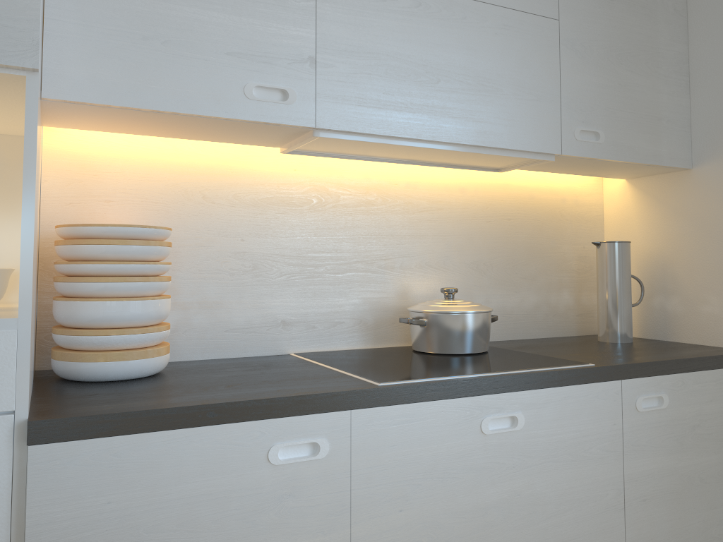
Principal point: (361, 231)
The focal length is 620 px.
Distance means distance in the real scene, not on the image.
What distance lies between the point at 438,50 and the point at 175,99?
2.39 ft

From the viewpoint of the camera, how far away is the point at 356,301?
1985 millimetres

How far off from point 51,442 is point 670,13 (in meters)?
2.22

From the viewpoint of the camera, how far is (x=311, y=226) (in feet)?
6.33

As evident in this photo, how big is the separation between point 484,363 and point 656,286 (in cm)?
98

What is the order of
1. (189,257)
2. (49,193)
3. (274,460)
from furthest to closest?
(189,257)
(49,193)
(274,460)

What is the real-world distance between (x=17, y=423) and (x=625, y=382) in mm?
1432

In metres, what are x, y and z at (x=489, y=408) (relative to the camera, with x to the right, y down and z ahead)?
(0.30, 0.42, 1.47)

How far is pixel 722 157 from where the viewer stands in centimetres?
206

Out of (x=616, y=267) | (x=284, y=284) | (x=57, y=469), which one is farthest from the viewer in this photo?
(x=616, y=267)

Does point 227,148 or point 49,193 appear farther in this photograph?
point 227,148

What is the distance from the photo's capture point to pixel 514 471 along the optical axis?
1494mm

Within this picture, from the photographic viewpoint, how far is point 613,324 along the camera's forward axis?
217 centimetres

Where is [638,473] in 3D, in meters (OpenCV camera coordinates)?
(0.74, 0.65, 1.68)

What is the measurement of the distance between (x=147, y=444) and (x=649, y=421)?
4.31 ft

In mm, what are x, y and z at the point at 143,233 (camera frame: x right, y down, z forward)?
(-505, 4, 1449)

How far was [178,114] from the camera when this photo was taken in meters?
1.40

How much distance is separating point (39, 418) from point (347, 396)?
573mm

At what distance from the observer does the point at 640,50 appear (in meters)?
2.07

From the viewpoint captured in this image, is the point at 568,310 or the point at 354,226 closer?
the point at 354,226

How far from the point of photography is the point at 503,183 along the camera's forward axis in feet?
7.47

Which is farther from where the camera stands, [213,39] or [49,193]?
[49,193]

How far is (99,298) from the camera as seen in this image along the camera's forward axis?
1413 mm
